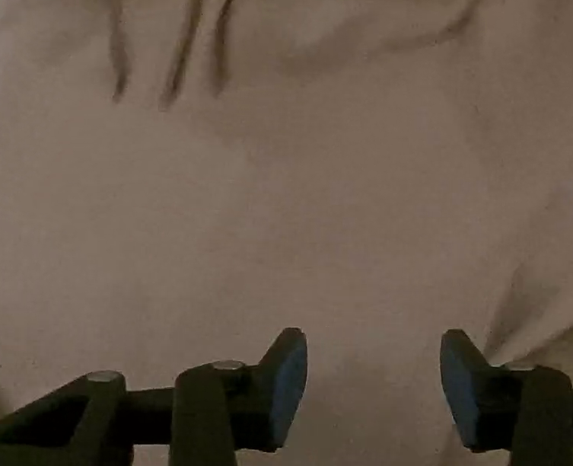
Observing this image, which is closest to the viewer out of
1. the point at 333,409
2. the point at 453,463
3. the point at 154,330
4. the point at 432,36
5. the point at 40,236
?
the point at 453,463

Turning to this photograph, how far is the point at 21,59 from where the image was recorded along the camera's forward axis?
33.0cm

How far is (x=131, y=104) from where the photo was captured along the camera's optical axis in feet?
1.014

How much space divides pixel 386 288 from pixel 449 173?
0.070 metres

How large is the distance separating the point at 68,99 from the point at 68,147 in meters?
0.039

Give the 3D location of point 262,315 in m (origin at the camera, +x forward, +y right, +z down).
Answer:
(0.224, -0.010, 0.032)

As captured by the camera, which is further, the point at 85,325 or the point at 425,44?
the point at 425,44

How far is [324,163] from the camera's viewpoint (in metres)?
0.276

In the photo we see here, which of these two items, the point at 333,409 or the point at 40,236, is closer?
the point at 333,409

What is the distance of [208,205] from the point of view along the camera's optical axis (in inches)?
10.47

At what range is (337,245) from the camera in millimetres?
243

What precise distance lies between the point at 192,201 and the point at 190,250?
29 millimetres

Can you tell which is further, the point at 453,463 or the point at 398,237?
the point at 398,237

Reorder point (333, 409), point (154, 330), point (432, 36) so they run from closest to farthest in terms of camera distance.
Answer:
1. point (333, 409)
2. point (154, 330)
3. point (432, 36)

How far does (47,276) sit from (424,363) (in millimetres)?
165

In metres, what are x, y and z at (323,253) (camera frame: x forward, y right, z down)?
(0.242, 0.016, 0.009)

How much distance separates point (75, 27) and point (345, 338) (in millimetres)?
271

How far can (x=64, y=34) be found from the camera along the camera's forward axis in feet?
1.120

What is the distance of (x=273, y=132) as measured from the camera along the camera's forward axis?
292mm

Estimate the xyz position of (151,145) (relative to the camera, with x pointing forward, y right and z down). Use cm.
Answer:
(29.1, -7.2, -4.5)

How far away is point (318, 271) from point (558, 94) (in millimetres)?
155

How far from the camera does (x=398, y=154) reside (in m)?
0.272

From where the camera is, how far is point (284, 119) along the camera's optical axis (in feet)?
0.974
